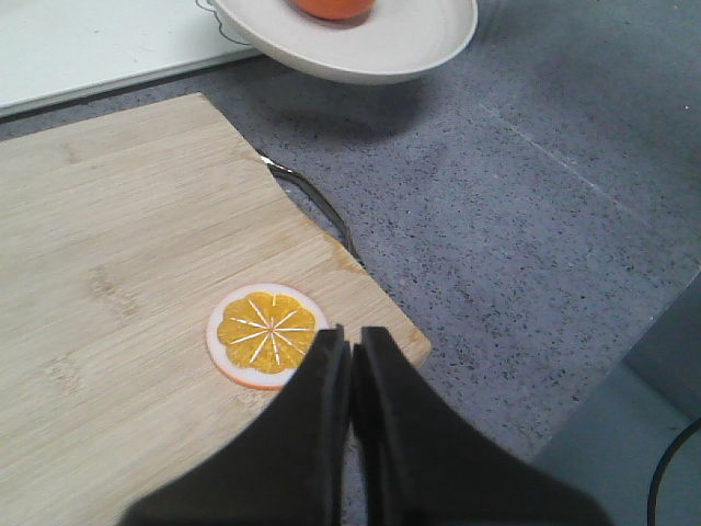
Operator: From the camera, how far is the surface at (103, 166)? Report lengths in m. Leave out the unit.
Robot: 0.315
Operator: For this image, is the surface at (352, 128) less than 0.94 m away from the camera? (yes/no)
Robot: yes
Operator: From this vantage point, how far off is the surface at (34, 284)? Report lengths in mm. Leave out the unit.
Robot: 257
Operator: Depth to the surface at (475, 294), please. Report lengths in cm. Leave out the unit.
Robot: 32.2
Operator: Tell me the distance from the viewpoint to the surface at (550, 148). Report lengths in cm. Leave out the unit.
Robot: 43.8
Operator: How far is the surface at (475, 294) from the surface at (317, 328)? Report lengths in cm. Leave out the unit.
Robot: 10.8
